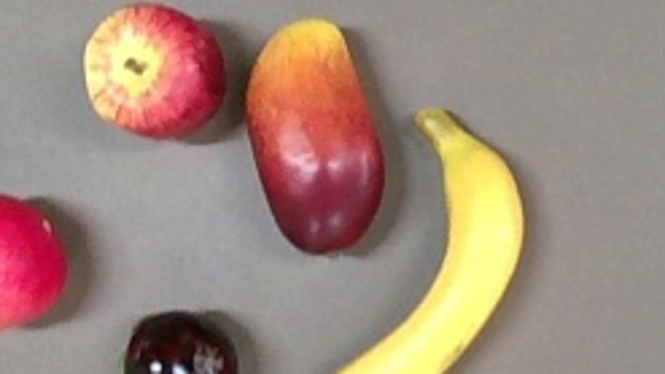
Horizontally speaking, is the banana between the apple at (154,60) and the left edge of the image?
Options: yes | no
no
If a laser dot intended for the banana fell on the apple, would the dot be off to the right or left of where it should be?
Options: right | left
left
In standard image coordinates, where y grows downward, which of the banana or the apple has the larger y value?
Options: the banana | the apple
the banana
